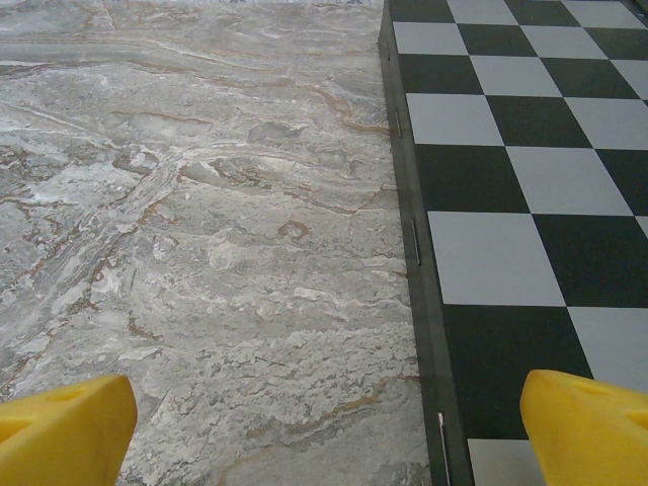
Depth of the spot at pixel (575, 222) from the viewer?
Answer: 5.8 inches
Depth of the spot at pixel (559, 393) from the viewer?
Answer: 3.2 inches
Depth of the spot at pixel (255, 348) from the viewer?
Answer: 6.3 inches
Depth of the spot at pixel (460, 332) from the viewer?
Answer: 4.8 inches
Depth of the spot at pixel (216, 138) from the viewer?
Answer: 9.4 inches
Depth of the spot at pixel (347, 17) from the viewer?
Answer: 13.4 inches
